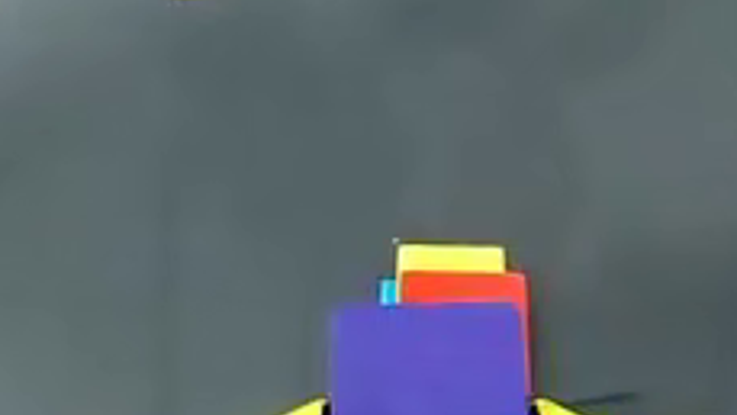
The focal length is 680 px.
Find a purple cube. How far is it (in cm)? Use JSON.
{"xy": [423, 378], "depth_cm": 10.2}
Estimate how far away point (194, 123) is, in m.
0.306
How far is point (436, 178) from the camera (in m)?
0.300
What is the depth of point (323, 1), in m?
0.343
